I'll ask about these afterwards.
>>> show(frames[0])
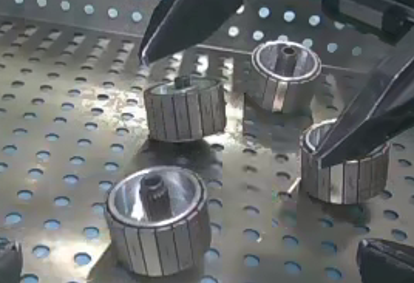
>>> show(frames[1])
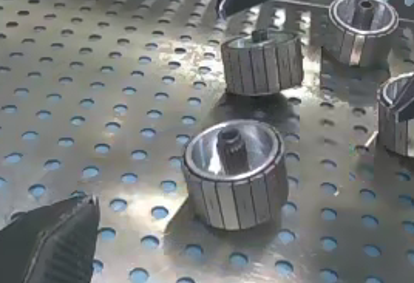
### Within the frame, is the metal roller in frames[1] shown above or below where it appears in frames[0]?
Above.

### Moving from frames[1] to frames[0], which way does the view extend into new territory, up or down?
Up.

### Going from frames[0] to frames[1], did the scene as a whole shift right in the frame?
Yes.

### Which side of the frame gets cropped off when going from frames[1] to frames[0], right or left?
Left.

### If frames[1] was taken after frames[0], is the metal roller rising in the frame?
Yes.

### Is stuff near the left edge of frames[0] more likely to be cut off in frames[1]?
No.

